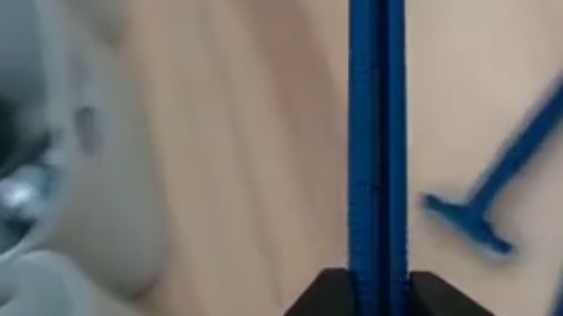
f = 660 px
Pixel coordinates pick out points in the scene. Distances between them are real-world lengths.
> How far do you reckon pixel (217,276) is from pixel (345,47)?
roughly 4.7 inches
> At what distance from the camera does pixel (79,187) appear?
roughly 9.0 inches
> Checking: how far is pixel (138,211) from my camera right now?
roughly 10.7 inches
